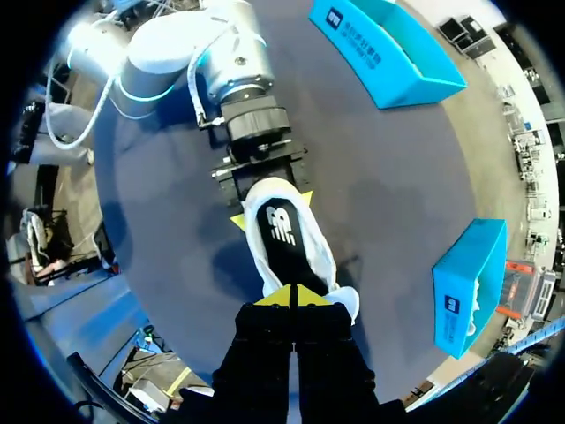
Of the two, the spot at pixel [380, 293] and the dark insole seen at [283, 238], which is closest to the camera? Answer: dark insole seen at [283, 238]
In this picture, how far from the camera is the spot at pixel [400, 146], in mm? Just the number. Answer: 342
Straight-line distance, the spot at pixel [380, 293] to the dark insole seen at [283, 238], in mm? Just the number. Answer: 252
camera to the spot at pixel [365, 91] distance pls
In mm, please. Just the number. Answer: 325
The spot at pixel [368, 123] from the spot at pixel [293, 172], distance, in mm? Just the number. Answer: 213
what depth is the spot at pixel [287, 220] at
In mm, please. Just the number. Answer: 258
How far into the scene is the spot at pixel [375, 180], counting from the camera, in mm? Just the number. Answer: 331
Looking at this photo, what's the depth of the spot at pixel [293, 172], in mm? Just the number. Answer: 257
